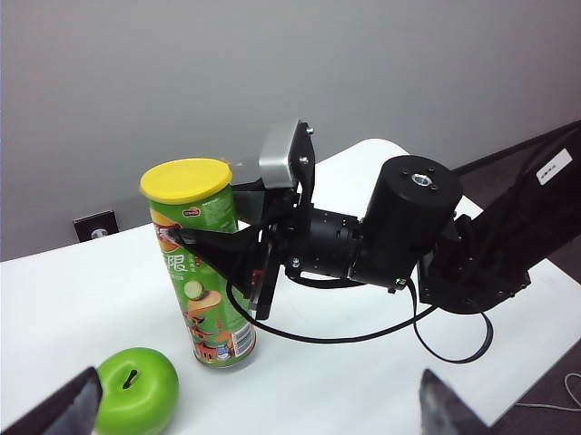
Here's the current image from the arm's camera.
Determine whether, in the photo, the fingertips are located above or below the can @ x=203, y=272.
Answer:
The fingertips appear below the can @ x=203, y=272 in the photo.
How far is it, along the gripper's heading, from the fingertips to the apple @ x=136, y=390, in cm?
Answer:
Something like 17.3 cm.
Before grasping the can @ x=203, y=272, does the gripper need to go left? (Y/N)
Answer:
Y
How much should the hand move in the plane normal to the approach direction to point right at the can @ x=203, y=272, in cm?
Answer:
The gripper should go 7.1 cm to the left and 12.5 cm down.
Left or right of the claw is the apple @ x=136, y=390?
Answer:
Left!
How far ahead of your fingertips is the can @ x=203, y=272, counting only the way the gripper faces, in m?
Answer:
0.212 m in the pointing direction.
